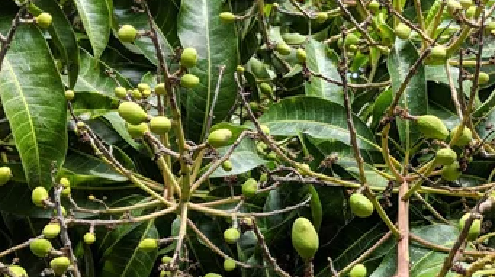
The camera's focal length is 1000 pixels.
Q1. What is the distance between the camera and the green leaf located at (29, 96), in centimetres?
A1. I'd estimate 78.3 centimetres.

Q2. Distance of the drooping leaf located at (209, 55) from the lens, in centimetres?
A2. Estimated at 90.3 centimetres.

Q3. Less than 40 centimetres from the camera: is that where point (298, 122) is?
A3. Nope

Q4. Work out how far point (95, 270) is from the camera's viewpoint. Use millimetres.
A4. Depth: 899 millimetres.

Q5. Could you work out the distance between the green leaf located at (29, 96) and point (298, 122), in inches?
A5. Roughly 8.8 inches in a straight line.

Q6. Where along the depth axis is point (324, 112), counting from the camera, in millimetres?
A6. 882 millimetres, roughly.

